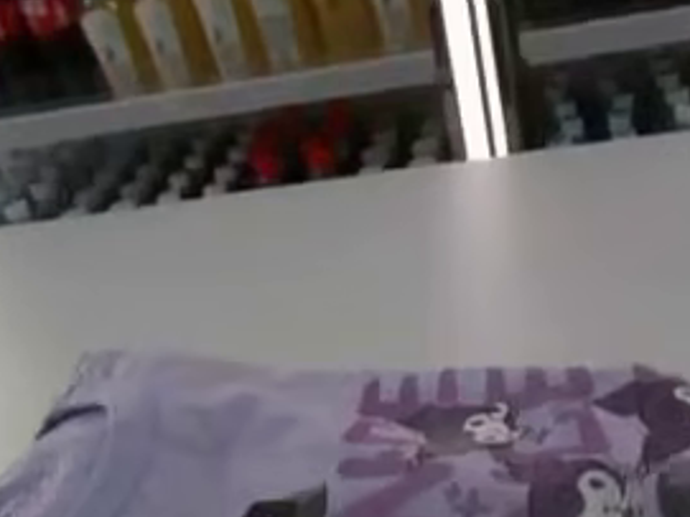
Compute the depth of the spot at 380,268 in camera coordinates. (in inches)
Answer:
17.4 in
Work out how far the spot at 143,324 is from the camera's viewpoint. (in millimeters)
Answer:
451 mm
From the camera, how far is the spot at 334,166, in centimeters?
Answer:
114.3 cm
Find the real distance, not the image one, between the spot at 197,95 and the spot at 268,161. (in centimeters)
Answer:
13.2 cm
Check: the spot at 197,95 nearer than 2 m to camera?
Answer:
yep
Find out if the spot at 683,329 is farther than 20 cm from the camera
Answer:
yep
